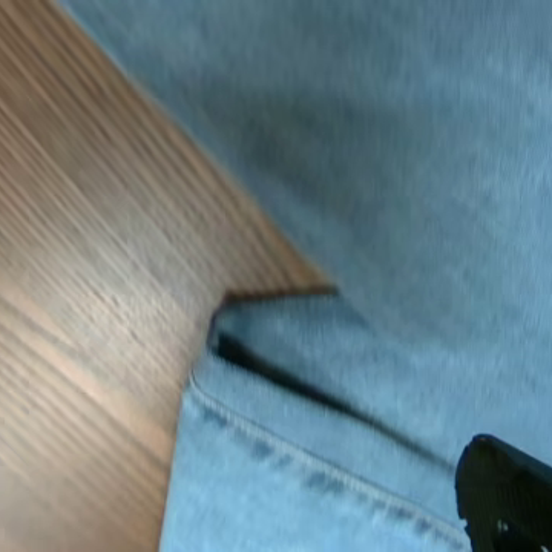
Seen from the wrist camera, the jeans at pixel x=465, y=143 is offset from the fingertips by 7.0 centimetres right.
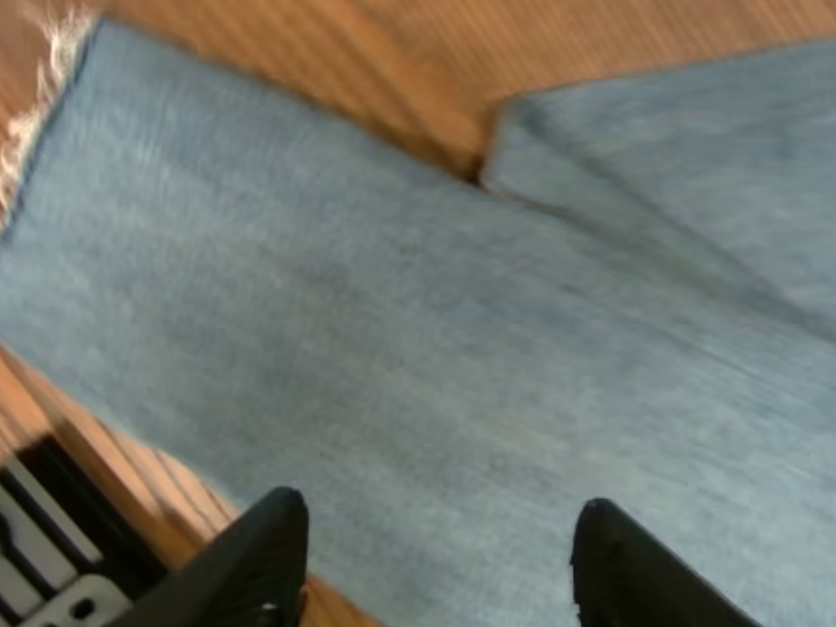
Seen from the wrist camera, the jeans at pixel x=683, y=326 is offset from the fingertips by 8.3 centimetres right.
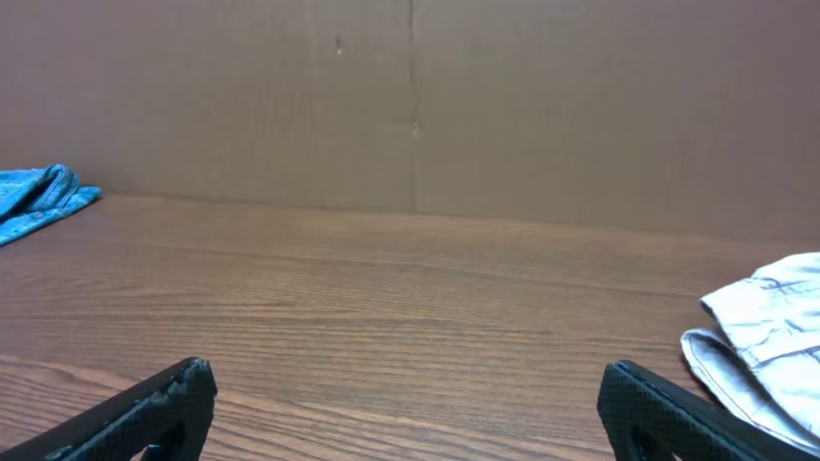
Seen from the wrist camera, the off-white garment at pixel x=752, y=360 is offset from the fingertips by 24.8 centimetres right.
